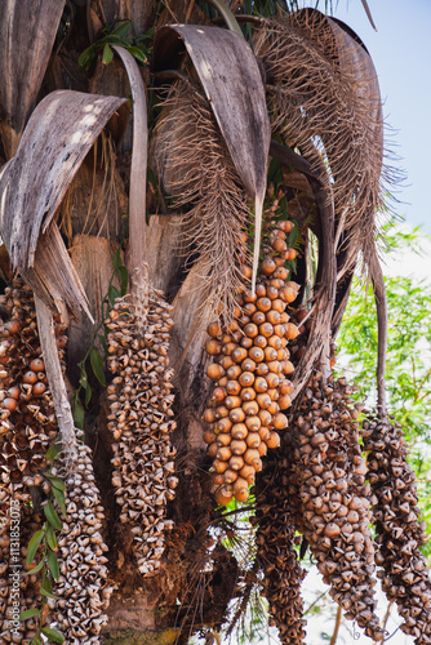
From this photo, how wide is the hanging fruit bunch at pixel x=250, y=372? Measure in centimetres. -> Approx. 20.7 centimetres.
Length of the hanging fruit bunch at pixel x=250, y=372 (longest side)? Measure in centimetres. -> Approx. 77.0 centimetres.
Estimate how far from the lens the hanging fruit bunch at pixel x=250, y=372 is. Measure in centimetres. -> Approx. 261.9 centimetres.
